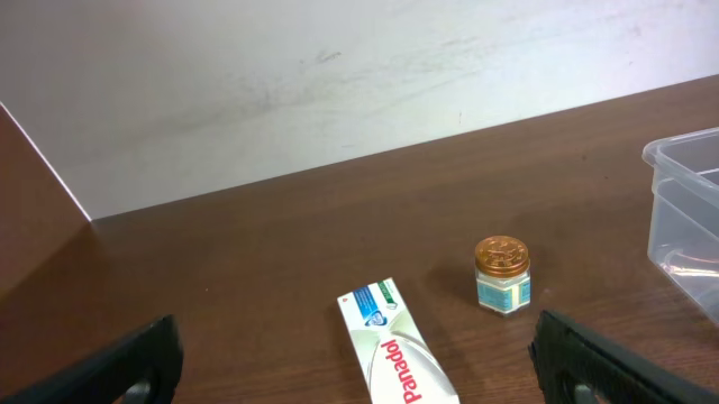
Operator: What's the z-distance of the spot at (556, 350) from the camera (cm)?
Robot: 8
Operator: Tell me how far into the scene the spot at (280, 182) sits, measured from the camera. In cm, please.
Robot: 63
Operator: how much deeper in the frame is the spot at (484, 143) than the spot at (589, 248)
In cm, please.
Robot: 24
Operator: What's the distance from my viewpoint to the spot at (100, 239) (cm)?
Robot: 61
